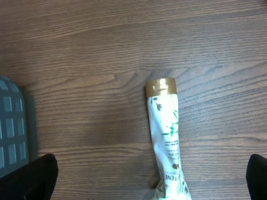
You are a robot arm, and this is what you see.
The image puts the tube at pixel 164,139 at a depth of 10 inches.
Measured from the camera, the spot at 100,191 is 12 inches away.
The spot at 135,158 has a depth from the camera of 12 inches.
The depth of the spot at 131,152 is 12 inches.
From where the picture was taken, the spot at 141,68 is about 13 inches away.
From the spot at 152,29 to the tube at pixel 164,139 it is 8 inches.
